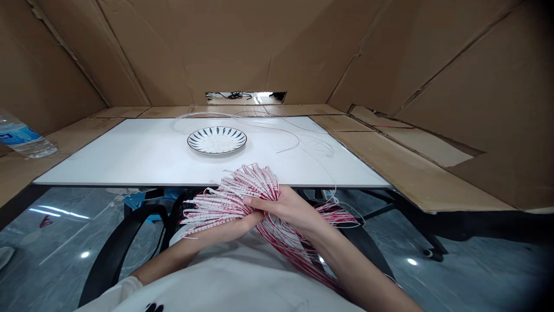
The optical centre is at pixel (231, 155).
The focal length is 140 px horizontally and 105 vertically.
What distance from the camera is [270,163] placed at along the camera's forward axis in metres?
0.374

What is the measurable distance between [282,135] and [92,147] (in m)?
0.627

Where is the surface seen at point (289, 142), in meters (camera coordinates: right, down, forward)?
(0.191, -0.058, 0.449)

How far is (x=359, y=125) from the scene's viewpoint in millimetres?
533

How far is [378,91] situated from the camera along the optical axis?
47.9 cm

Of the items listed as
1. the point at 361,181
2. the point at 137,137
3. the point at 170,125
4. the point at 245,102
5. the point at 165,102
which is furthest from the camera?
the point at 245,102

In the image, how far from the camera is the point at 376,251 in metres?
0.294

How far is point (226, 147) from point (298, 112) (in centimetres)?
46.6

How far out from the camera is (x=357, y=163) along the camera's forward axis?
361 millimetres

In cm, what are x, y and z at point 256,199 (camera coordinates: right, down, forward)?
(4.0, 9.0, 21.0)

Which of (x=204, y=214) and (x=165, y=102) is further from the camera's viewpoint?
(x=165, y=102)

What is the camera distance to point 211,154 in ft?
1.300

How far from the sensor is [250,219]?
0.673ft

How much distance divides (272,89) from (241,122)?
12.44 inches

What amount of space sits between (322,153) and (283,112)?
35.6 centimetres

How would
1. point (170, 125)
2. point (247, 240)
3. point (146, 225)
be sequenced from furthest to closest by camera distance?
point (146, 225) → point (170, 125) → point (247, 240)

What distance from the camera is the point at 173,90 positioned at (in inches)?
25.07

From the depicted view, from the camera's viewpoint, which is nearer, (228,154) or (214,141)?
(228,154)

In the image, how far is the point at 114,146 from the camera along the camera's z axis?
43.2cm

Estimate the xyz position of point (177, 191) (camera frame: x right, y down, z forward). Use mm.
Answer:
(-250, 226, 640)

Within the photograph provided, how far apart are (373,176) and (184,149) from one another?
500mm

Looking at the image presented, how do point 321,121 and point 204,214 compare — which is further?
point 321,121

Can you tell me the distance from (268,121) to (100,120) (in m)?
0.702
